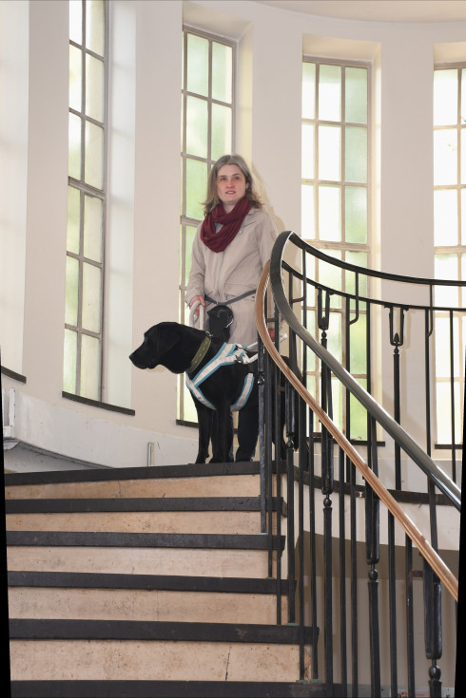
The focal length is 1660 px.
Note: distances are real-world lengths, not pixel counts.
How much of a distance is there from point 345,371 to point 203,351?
2443 millimetres

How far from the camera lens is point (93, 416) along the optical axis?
917 cm

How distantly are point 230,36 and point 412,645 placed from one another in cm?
824

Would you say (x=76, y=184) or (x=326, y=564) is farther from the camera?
(x=76, y=184)

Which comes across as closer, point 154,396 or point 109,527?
point 109,527

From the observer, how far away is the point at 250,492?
597 centimetres

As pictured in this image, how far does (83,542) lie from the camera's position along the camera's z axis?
5514 millimetres

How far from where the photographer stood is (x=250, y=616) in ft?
16.9

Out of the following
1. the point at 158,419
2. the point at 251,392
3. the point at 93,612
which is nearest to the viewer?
the point at 93,612

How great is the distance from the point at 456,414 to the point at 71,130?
351 cm

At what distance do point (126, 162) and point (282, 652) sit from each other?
586 centimetres

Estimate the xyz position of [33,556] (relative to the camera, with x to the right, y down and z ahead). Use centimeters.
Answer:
(-67, 70, 560)

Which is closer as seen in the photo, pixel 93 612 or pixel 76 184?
pixel 93 612

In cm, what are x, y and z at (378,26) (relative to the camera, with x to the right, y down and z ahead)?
(102, -227, 1171)

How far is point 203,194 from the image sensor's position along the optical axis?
1109cm

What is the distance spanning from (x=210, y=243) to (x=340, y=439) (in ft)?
11.4

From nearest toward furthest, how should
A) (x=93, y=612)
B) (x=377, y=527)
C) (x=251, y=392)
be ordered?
(x=377, y=527)
(x=93, y=612)
(x=251, y=392)

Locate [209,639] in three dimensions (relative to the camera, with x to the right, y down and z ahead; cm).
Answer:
(-7, 82, 471)

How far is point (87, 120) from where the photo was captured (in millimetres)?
10097

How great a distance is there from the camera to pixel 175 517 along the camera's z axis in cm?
582

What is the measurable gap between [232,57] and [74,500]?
6114 mm

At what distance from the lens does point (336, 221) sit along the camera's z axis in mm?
11850

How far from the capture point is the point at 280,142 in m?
11.2
